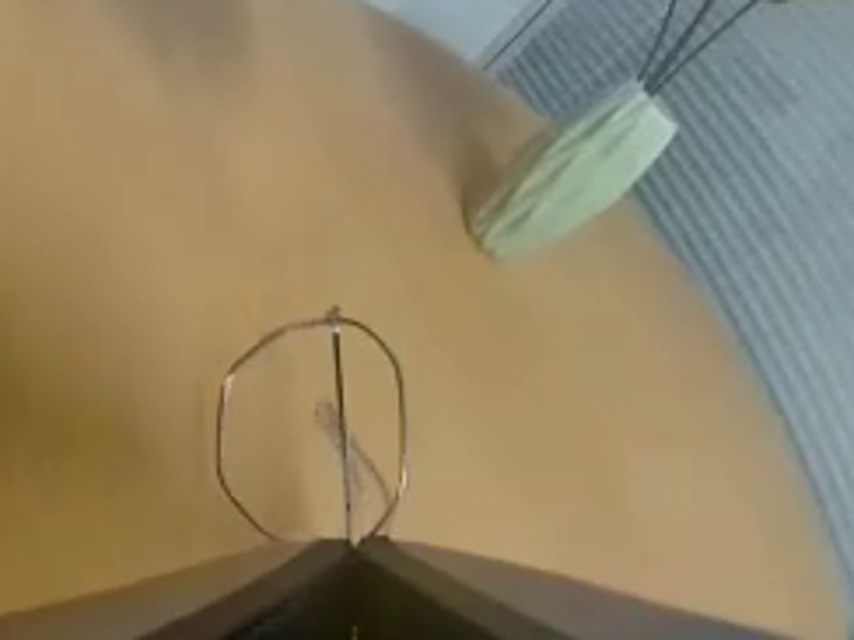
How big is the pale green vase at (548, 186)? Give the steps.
True size ≈ 12.4 cm
Opposite edges: (472, 233), (670, 113)
Size in pixels = √((670 − 472)² + (233 − 113)²) = 232 px
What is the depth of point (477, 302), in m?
0.283
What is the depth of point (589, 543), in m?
0.237
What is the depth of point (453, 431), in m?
0.223
